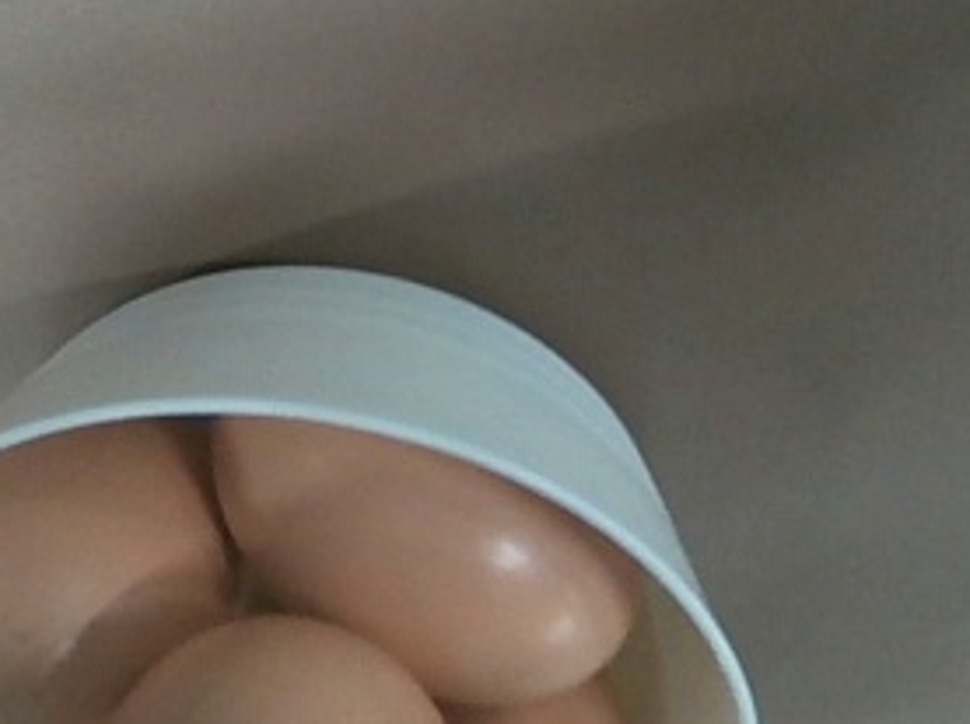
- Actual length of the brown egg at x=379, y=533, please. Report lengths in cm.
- Looks like 5.2cm.
